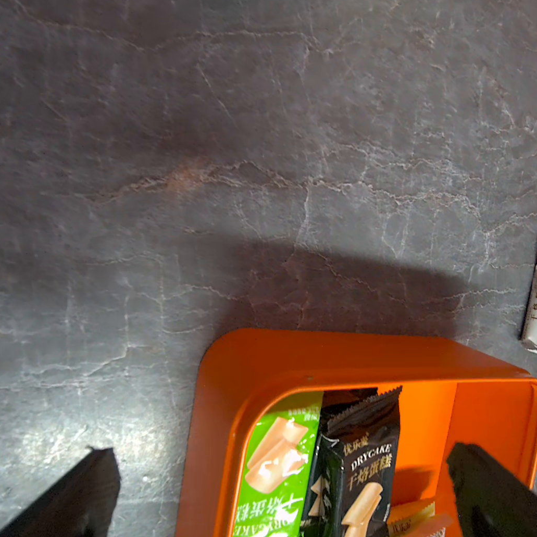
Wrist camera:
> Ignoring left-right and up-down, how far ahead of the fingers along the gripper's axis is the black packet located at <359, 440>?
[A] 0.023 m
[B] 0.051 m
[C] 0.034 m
[B] 0.051 m
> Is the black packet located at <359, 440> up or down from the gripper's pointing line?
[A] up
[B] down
[B] down
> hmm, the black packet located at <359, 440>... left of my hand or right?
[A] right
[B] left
[A] right
